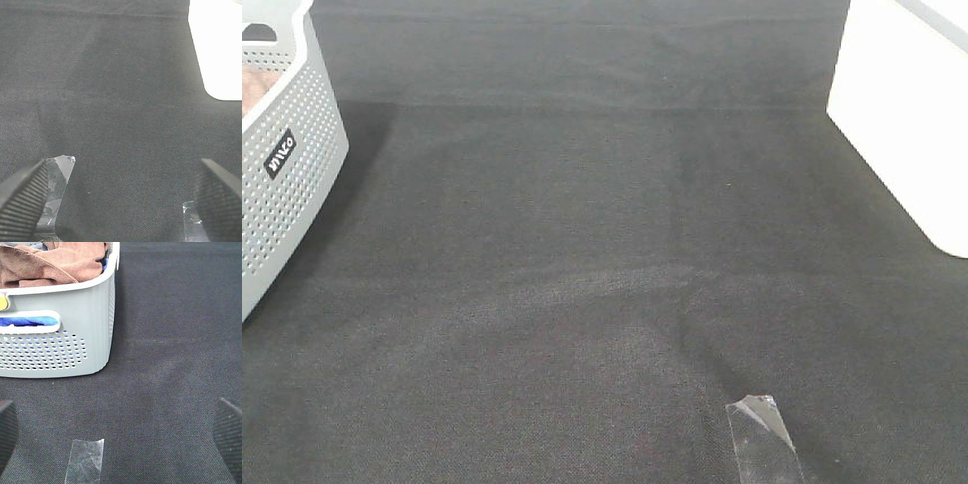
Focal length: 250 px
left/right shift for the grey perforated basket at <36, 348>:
left 4 in
